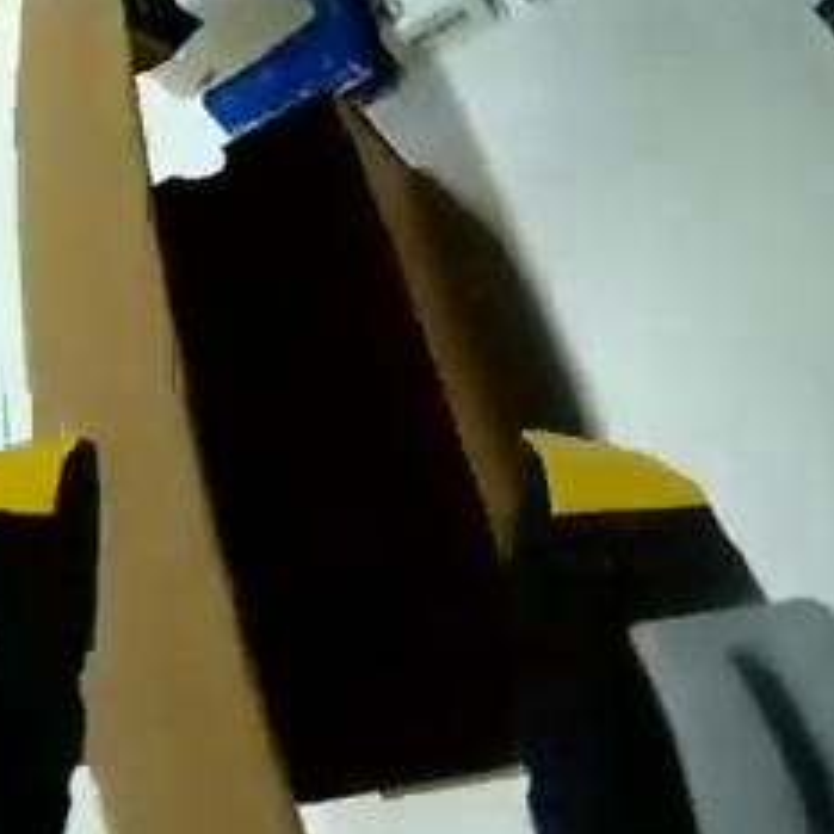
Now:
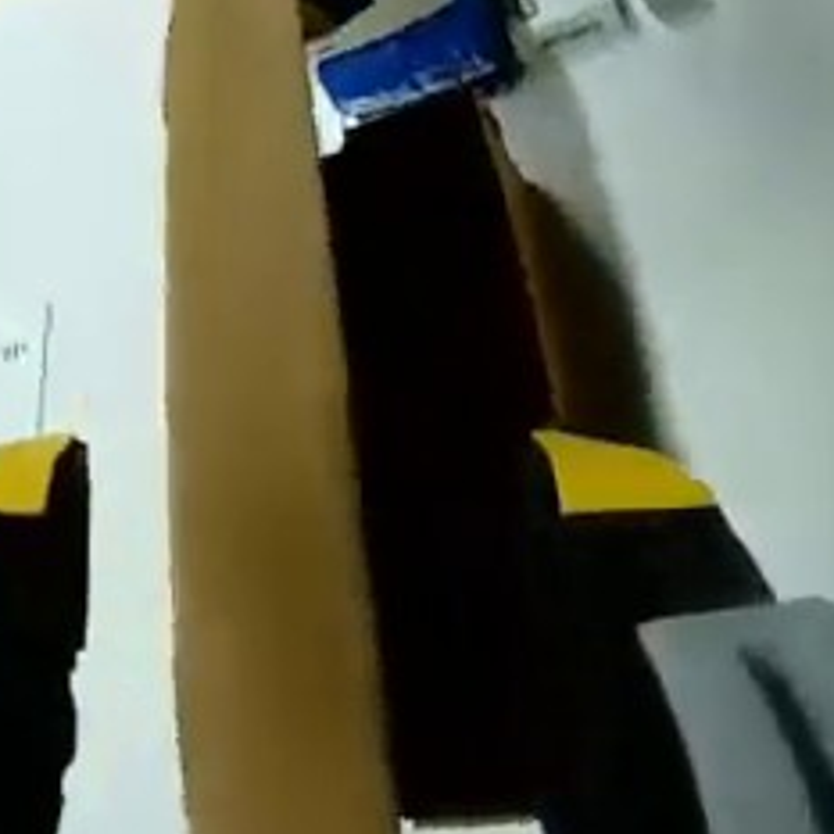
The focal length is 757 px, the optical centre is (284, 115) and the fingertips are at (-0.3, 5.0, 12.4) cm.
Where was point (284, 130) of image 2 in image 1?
[116, 159]
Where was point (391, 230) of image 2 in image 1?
[267, 244]
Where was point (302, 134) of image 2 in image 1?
[135, 160]
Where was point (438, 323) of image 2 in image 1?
[326, 321]
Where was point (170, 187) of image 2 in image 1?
[20, 232]
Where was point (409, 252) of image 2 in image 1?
[292, 257]
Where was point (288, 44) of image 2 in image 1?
[119, 75]
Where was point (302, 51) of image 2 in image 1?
[133, 80]
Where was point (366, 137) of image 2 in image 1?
[243, 155]
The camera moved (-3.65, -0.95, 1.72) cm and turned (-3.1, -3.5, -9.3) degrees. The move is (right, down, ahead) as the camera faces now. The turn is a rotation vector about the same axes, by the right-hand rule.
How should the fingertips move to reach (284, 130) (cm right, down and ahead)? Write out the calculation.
Same point in image 1: (116, 159)
Lens distortion: small
Corrected for the turn = (116, 159) rotated by (3.1, 3.5, 9.3) degrees = (162, 94)
Disparity in x = 162 - 284 = -122 px
Pixels from centre = 162 - 284 = -122 px
Depth = (focal length · move right - pixels from centre · move ahead) / disparity = (757 · (-3.65) - (-122) · 1.72) / (-122) = (-2763.05 - (-209.84)) / (-122) = -2553.21 / (-122) = 20.9 cm
Right of the camera = (x - centre x) · depth / focal length = (284 - 284) · 20.9 / 757 = 0.0 cm
Down from the camera = (y - centre y) · depth / focal length = (130 - 115) · 20.9 / 757 = 0.4 cm
Offset = (right, down, depth) - fingertips = (0.0, 0.4, 20.9) - (-0.3, 5.0, 12.4) = (0.3, -4.6, 8.5) cm
If I closed now, would that point be between the fingertips? no
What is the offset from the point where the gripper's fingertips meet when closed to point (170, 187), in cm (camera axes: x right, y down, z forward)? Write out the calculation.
Same point in image 1: (20, 232)
Lens distortion: too large to triangulate
Depth by eye ≈ 19.1 cm
Right of the camera = (x - centre x) · depth / focal length = (170 - 284) · 19.1 / 757 = -2.9 cm
Down from the camera = (y - centre y) · depth / focal length = (187 - 115) · 19.1 / 757 = 1.8 cm
Offset = (right, down, depth) - fingertips = (-2.9, 1.8, 19.1) - (-0.3, 5.0, 12.4) = (-2.6, -3.2, 6.7) cm
If I closed now, would that point be between the fingertips? no
